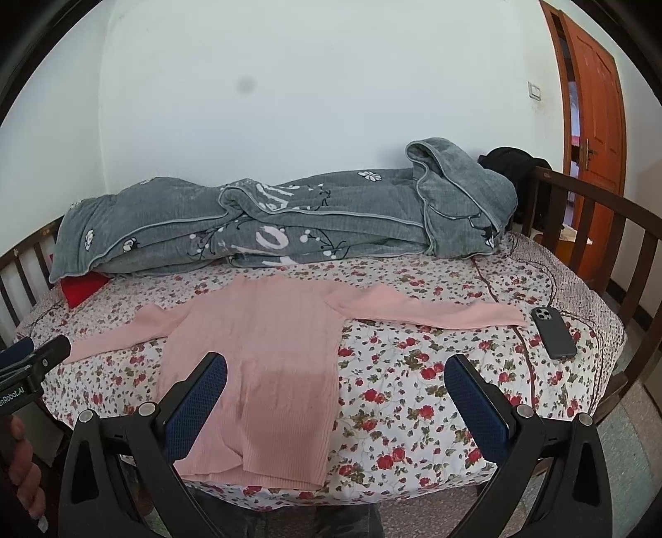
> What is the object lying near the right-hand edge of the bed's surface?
It is a dark smartphone with several camera lenses on its back.
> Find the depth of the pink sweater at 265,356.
The pink sweater at 265,356 sits 41.0 cm from the camera.
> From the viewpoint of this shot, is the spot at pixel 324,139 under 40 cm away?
no
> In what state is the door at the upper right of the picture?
Partly open
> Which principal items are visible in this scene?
A bed with a floral sheet, a grey blanket, a pink sweater, a phone, a door and black grippers
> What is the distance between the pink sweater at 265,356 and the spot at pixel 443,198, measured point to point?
The real-world distance between the pink sweater at 265,356 and the spot at pixel 443,198 is approximately 62.0 cm.
